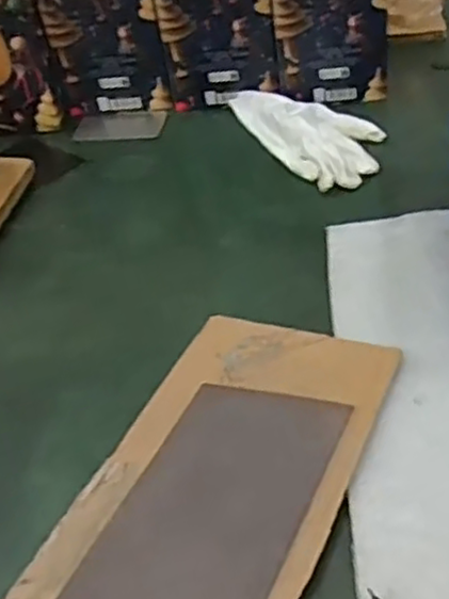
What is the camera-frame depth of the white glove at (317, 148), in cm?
69.2
